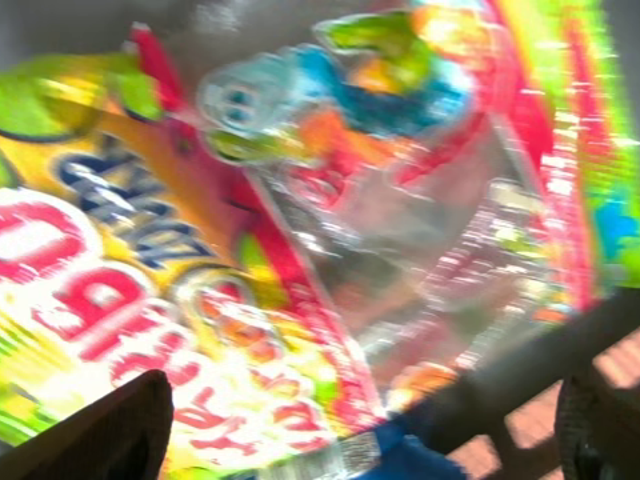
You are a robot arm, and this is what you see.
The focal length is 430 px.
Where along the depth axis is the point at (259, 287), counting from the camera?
The camera is 13.6 cm from the point at (259, 287).
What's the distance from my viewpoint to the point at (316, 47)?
11.3 cm from the camera.
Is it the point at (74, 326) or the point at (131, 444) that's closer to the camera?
The point at (131, 444).
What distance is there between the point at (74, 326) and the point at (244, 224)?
My estimate is 5.9 cm.
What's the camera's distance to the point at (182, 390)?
Approximately 14.4 cm.
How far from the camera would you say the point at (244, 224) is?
Depth: 12.9 cm.
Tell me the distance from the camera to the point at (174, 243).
Maybe 12.9 cm.
